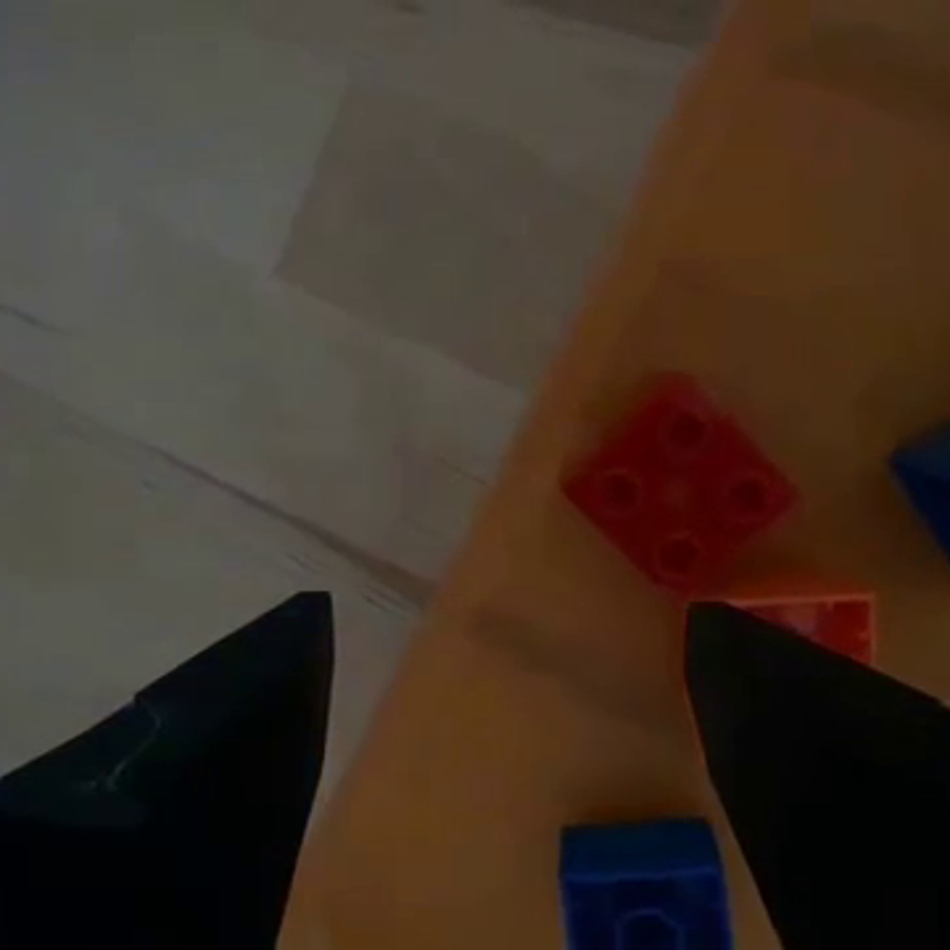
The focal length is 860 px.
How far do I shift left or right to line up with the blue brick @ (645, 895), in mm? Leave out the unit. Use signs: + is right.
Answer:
30
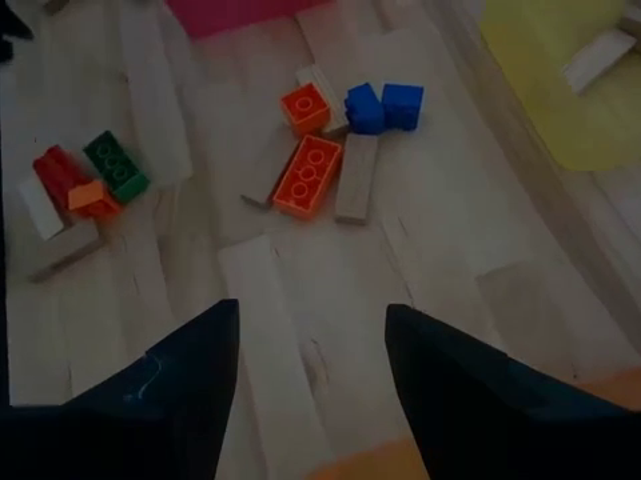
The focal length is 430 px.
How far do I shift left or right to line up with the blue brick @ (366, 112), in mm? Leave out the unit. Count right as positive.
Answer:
61
